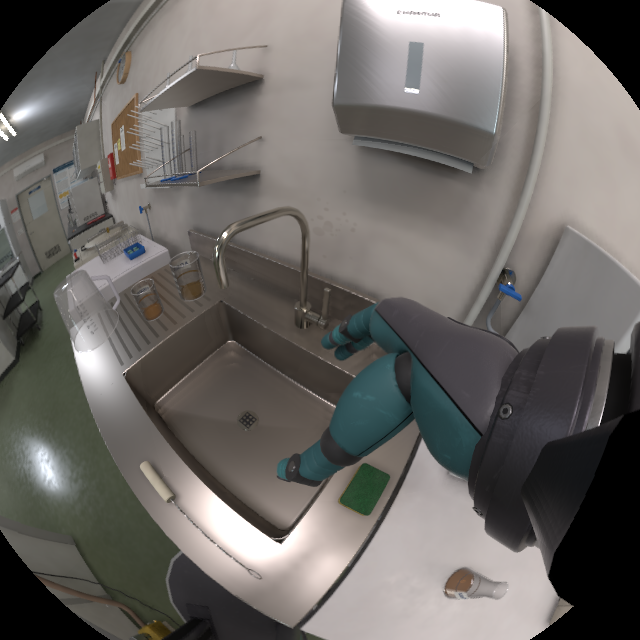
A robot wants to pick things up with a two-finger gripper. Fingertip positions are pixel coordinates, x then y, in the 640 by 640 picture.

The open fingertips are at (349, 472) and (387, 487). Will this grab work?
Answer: Yes

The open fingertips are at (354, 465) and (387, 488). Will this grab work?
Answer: Yes

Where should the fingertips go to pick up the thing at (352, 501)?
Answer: [[343, 480], [381, 498]]

